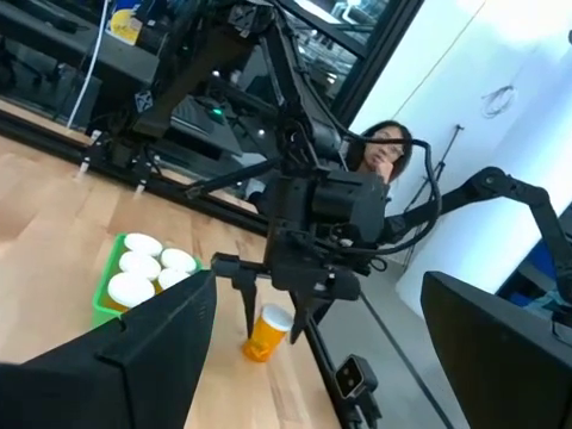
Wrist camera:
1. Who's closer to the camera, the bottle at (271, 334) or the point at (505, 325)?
The point at (505, 325) is closer.
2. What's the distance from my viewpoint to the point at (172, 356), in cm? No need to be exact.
Somewhere near 8 centimetres.
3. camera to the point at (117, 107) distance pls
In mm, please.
That's 1065 millimetres.
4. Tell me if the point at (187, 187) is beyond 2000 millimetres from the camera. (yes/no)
no
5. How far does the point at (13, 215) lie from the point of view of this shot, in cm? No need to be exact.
The point at (13, 215) sits about 50 centimetres away.
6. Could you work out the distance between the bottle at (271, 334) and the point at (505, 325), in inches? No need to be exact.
Roughly 17 inches.
